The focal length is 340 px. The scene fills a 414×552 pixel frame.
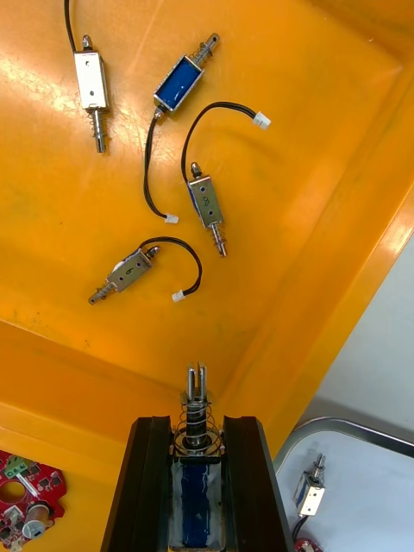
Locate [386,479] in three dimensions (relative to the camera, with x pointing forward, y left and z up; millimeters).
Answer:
(292, -164, -185)

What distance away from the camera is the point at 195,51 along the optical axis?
0.659ft

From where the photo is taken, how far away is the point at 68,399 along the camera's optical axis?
20.1 centimetres

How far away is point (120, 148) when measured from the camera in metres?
0.212

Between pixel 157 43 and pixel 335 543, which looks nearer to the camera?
pixel 157 43

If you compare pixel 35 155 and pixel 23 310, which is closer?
pixel 35 155

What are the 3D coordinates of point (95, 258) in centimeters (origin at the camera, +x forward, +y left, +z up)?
(22.8, 7.0, 0.6)

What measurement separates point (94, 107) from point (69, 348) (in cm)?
16.1

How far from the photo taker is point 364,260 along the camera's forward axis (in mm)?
173

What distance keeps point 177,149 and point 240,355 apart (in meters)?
0.153

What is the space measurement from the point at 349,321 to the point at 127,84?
0.188 metres

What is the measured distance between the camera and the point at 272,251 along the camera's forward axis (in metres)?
0.236

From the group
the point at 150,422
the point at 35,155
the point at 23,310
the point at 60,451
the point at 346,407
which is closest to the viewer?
the point at 150,422

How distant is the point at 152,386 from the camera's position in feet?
0.823

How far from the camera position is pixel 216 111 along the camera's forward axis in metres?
0.211

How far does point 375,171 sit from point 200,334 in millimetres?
155

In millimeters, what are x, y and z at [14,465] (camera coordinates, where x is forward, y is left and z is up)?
(252, 139, -149)

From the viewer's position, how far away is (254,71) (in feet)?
0.677

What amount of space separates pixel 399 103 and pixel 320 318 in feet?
0.456

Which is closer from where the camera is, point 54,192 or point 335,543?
point 54,192

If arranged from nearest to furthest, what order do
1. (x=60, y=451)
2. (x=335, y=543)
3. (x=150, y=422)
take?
(x=150, y=422) → (x=60, y=451) → (x=335, y=543)

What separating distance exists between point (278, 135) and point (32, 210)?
0.543 feet

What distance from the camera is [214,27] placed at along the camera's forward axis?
19.9 cm
